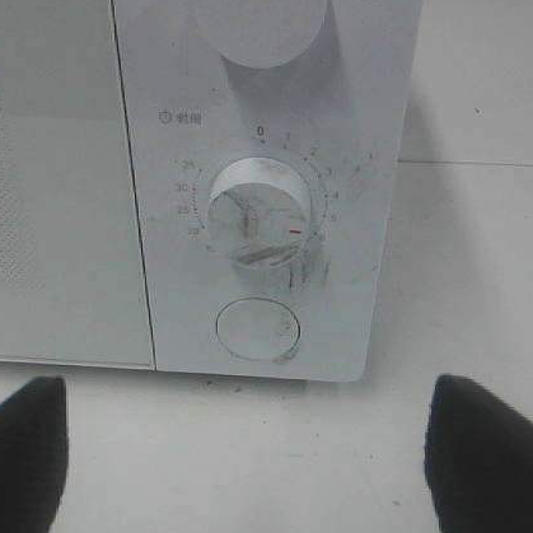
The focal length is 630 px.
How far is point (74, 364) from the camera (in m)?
0.293
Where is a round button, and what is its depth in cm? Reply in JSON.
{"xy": [257, 331], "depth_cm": 26.9}
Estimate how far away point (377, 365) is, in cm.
31.7
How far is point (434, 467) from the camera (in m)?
0.117
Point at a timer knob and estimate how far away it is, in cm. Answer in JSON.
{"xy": [262, 213], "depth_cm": 21.5}
